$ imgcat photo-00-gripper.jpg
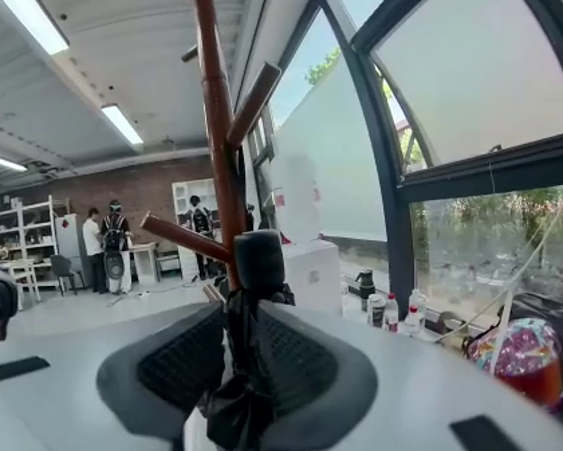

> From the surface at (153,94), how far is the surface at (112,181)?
Roughly 227cm.
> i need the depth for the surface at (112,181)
314cm or so.
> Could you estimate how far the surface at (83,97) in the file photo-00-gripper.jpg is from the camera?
The depth is 129cm.
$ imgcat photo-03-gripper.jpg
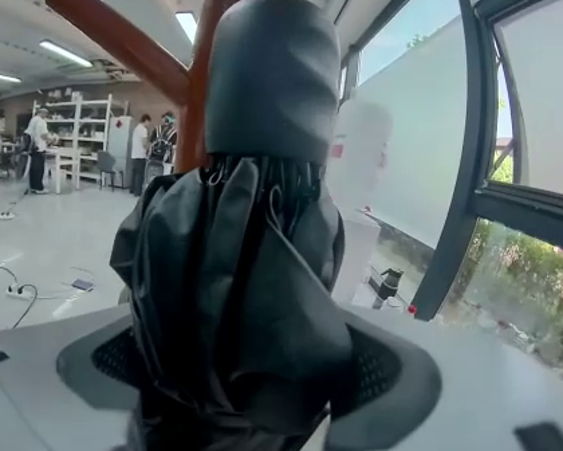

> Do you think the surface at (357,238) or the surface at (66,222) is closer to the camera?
Going with the surface at (357,238).
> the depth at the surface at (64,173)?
Roughly 245cm.
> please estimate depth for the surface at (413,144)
I'd estimate 115cm.
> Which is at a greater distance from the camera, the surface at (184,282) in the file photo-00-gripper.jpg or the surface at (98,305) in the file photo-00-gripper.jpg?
The surface at (184,282) in the file photo-00-gripper.jpg is farther.
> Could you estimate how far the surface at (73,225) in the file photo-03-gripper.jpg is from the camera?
Approximately 151cm.
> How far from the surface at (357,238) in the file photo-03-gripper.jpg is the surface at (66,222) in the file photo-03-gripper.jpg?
roughly 279cm
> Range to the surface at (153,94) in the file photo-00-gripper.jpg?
Roughly 199cm.
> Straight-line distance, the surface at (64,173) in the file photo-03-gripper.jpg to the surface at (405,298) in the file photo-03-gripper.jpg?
Around 511cm, point to point.
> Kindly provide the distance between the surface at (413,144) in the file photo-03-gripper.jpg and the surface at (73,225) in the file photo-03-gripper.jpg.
approx 315cm
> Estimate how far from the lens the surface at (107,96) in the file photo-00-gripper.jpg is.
Around 166cm.
